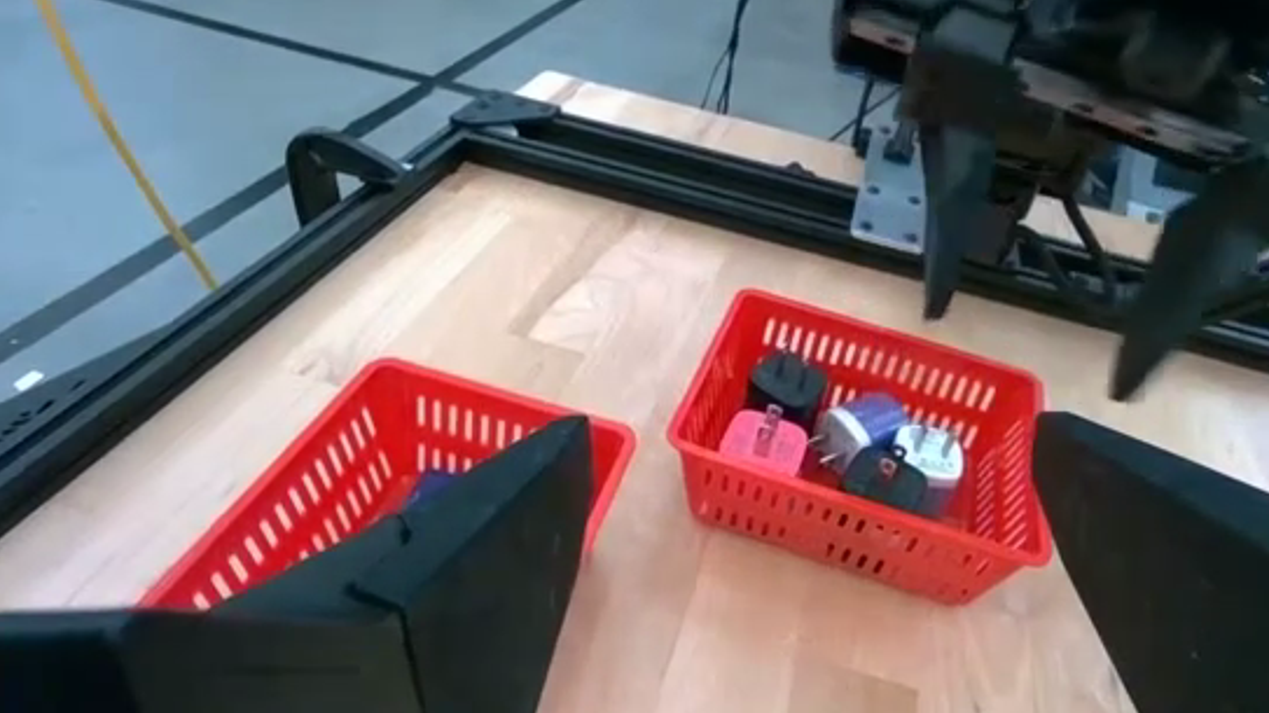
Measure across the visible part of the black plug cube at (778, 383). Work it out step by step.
True size ≈ 3.4 cm
Edge pixels: (754, 374), (821, 401)
Size in the image = √((821 − 754)² + (401 − 374)²) = 72 px
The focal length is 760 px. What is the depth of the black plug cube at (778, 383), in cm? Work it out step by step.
Depth = focal length × true size ÷ size in the image = 760 × 3.4 ÷ 72 = 35.9 cm
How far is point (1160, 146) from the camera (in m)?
0.23
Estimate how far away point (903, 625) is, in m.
0.31
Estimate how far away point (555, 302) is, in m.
0.44
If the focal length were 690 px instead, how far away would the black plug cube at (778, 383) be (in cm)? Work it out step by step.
Depth = focal length × true size ÷ size in the image = 690 × 3.4 ÷ 72 = 32.6 cm
